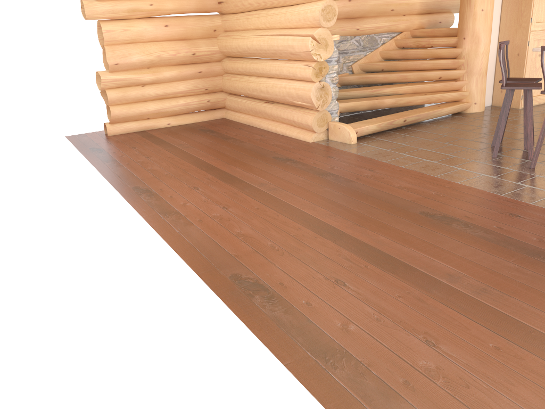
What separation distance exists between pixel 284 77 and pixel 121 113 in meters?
3.14

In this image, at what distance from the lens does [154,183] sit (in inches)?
225

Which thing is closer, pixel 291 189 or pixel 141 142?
pixel 291 189

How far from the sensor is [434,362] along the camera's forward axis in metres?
2.45

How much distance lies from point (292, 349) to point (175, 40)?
24.8ft

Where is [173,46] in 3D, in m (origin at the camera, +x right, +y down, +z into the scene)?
(-1.82, -2.91, 8.70)

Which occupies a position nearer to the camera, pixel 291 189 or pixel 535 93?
pixel 291 189

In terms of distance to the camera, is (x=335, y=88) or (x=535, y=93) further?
(x=535, y=93)

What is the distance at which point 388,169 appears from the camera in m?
5.66

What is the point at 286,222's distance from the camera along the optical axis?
4315 mm

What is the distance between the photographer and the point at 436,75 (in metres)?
8.41

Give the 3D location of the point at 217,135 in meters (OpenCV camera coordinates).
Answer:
(-0.94, -1.18, 8.07)

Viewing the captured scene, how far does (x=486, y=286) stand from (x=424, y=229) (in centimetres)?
95

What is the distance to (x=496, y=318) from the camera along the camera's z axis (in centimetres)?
277

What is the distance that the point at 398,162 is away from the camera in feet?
19.4

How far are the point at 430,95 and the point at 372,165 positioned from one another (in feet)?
9.97

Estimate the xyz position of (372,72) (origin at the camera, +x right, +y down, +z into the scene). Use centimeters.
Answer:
(192, -252, 905)

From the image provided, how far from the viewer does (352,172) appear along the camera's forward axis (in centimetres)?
563

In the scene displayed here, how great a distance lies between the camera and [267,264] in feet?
11.7

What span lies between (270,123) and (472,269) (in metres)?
5.37

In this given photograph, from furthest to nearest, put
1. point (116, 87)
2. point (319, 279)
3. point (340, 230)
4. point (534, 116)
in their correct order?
point (116, 87), point (534, 116), point (340, 230), point (319, 279)

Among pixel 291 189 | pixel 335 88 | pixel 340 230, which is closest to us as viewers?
pixel 340 230

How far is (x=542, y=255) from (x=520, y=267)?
0.28 metres
